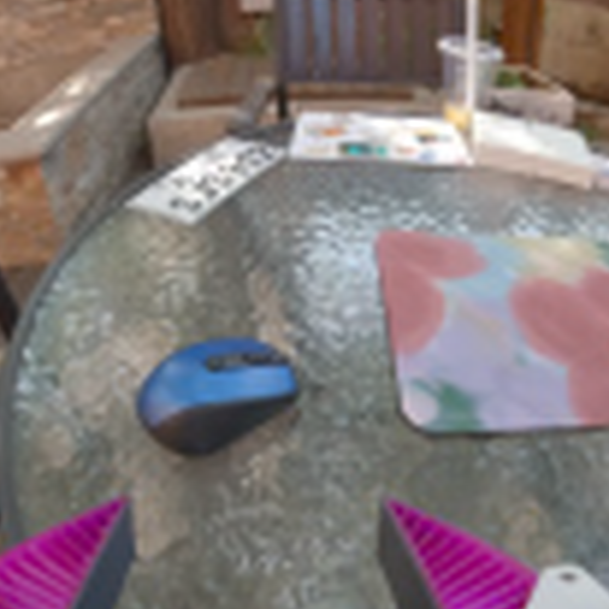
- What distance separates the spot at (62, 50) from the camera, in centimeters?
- around 275.3 centimeters
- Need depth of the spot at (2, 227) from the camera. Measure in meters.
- around 1.547 meters
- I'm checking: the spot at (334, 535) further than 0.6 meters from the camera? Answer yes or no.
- no
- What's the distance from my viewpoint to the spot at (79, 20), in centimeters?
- around 265.3 centimeters
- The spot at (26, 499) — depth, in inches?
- around 9.4 inches
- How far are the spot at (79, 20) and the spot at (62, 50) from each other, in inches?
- around 9.2 inches
